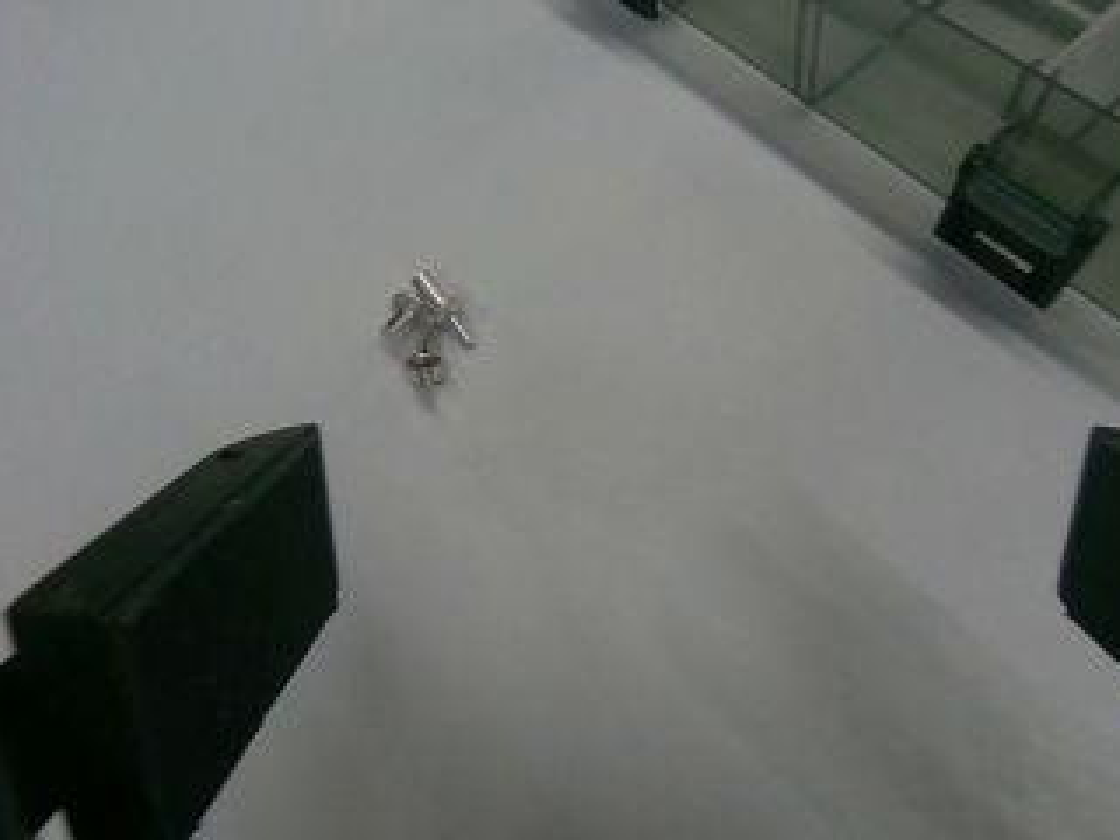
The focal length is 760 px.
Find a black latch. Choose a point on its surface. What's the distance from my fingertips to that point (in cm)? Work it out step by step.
Where the fingertips would meet: pixel (681, 463), depth ≈ 11.2 cm
Black latch: pixel (1013, 222), depth ≈ 13.5 cm
Forward = object depth − fingertip depth = 13.5 − 11.2 = 2.3 cm
Right of the fingertips ≈ 6.1 cm
Down from the fingertips ≈ -4.2 cm
Straight-line distance = √(forward² + right² + down²) = √(2.3² + 6.1² + (-4.2)²) = 7.8 cm
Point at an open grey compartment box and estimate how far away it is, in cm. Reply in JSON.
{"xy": [1090, 120], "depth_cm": 11.8}
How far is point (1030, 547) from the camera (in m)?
0.14
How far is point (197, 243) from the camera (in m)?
0.19
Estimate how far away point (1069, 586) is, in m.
0.09
